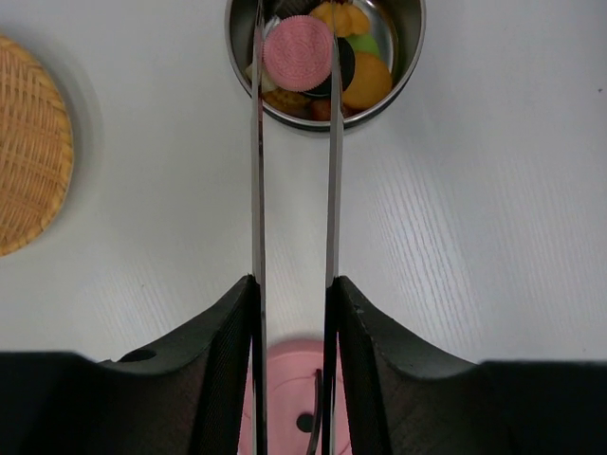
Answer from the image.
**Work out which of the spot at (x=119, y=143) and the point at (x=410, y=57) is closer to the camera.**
The point at (x=410, y=57)

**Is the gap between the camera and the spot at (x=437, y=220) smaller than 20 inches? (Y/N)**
Y

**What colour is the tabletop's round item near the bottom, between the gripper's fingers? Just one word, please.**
Pink

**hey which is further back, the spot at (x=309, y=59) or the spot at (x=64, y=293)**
The spot at (x=64, y=293)

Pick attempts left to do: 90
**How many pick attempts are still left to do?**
There are 90 pick attempts left to do.

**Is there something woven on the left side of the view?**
Yes, a round tan woven object is partly visible at the left edge.

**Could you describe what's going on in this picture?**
A gripper with two long, thin fingers reaches over a pale tabletop toward a round container filled with colourful items. A woven round object sits at the left edge, and a pink round object lies partly hidden behind the gripper at the bottom.

